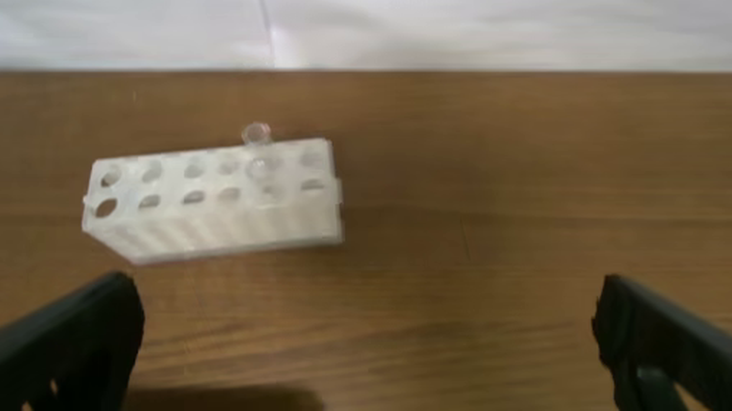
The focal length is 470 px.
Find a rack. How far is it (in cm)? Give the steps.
Position in the image: (213, 199)
Edge pixels: (82, 208), (339, 181)
Size in the image = √((339 − 82)² + (208 − 181)²) = 258 px
Physical size ≈ 18.4 cm
Distance from the camera = focal length × physical size / size in the image = 470 × 18.4 / 258 = 33.5 cm
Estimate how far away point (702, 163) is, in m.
0.459
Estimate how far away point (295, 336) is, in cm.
37.4
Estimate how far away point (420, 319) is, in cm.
38.1
